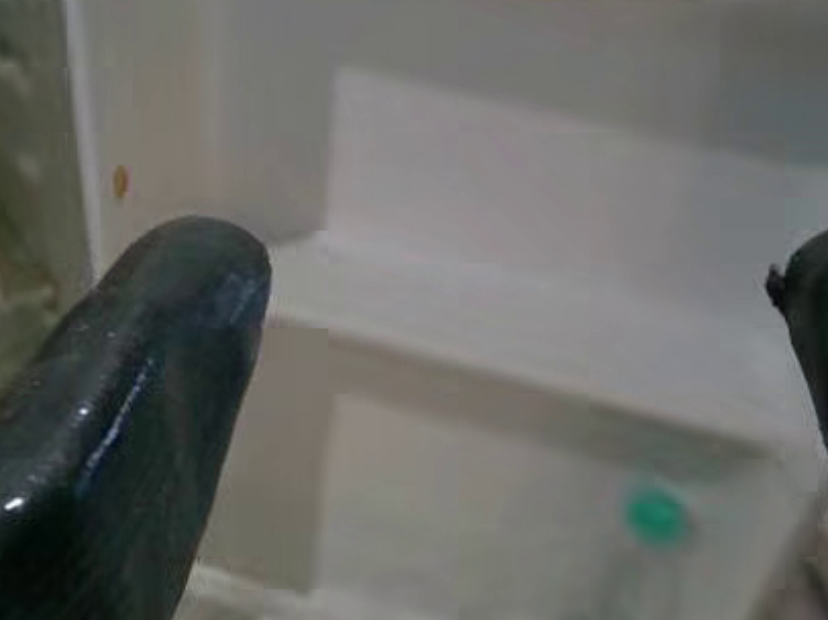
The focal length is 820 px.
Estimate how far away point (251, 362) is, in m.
0.09
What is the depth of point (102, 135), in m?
0.33
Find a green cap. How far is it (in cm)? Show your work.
Location: (655, 514)
Edges: (633, 494), (679, 540)
Size in pixels = √((679 − 633)² + (540 − 494)²) = 65 px
True size ≈ 3.3 cm
Distance from the camera = focal length × true size / size in pixels = 820 × 3.3 / 65 = 41.6 cm
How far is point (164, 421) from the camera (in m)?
0.07
